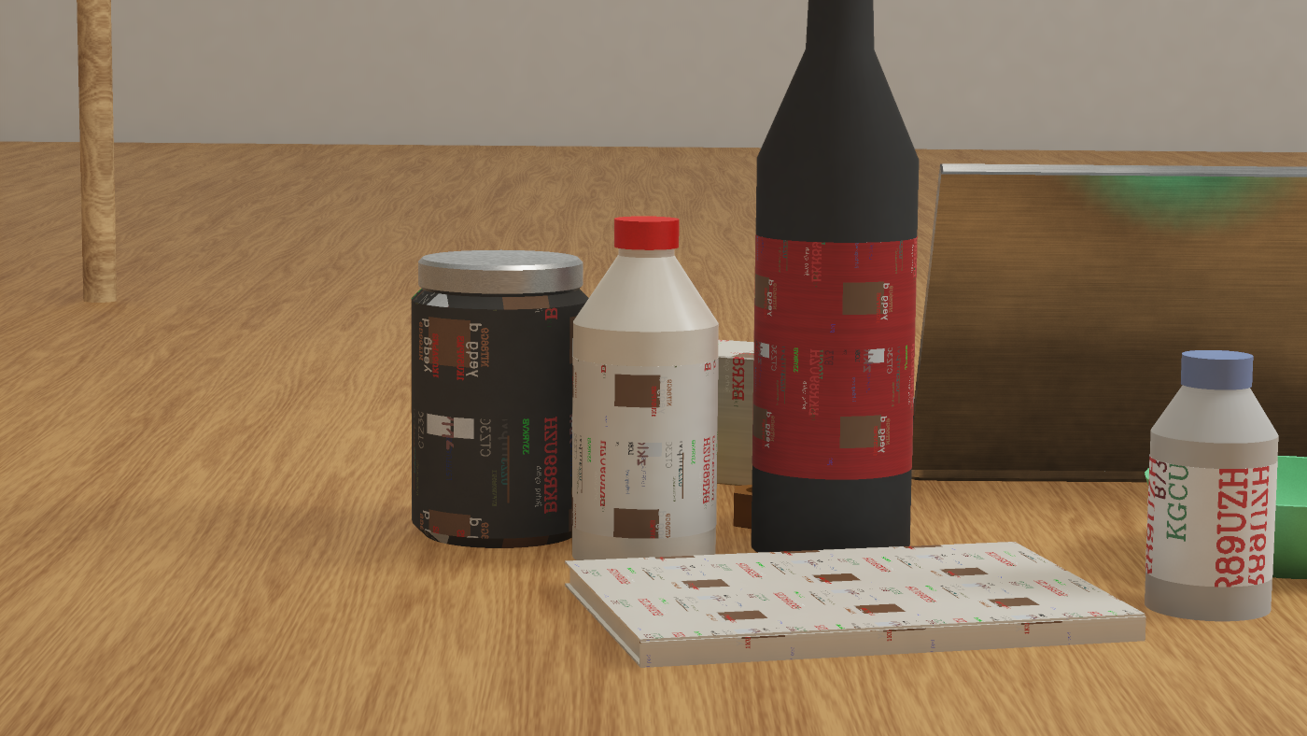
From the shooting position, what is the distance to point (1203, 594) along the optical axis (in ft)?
3.622

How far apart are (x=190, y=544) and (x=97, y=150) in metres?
1.006

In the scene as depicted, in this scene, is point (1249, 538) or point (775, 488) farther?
point (775, 488)

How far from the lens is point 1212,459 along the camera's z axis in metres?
1.095

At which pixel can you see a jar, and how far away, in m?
(494,397), 1.221 m

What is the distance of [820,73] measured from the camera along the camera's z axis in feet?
3.927

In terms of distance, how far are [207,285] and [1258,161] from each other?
2422 millimetres

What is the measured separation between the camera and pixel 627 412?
1.182m

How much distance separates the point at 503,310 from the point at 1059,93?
11.279ft

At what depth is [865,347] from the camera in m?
1.197

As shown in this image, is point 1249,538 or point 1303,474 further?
point 1303,474

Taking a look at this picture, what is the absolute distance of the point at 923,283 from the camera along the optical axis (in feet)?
7.886

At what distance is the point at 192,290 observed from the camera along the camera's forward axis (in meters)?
2.289

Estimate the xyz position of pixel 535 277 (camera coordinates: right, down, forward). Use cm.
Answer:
(-5.5, -4.2, 122.1)

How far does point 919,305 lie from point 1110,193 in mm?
939

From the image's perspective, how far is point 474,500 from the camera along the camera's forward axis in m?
1.229

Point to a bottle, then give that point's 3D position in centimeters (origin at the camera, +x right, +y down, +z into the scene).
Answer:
(1212, 495), at (23.6, 5.4, 109.7)

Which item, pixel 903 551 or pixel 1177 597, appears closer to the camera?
pixel 1177 597

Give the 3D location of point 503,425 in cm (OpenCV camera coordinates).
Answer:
(-7.0, 2.7, 122.3)
